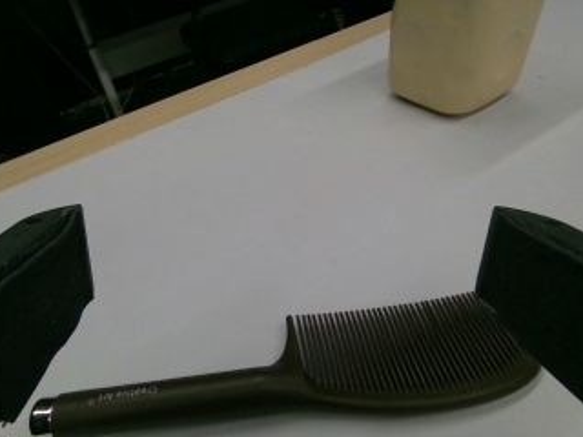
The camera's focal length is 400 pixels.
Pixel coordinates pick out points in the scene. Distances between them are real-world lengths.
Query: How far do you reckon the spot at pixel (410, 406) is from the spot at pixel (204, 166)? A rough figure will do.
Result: The distance of the spot at pixel (410, 406) from the spot at pixel (204, 166) is about 22 cm.
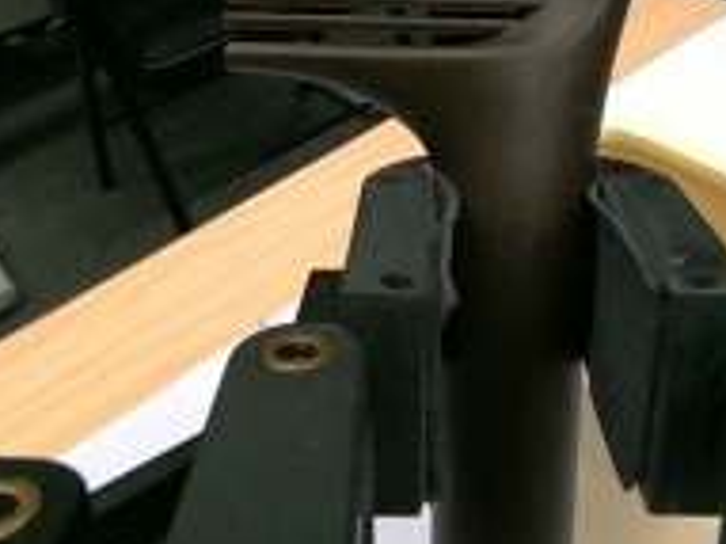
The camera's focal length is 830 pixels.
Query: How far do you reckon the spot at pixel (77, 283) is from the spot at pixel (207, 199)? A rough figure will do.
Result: The distance of the spot at pixel (77, 283) from the spot at pixel (207, 199) is about 25 cm.
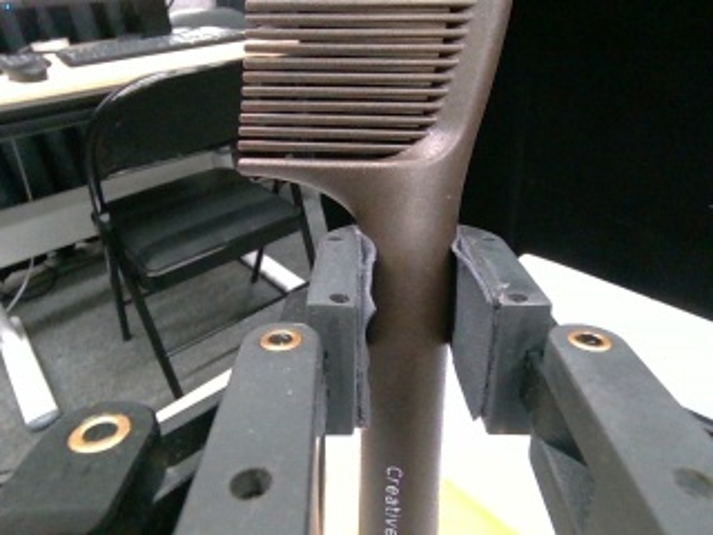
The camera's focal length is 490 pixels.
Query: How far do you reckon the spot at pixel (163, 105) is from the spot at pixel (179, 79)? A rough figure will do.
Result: The distance of the spot at pixel (163, 105) from the spot at pixel (179, 79) is about 5 cm.
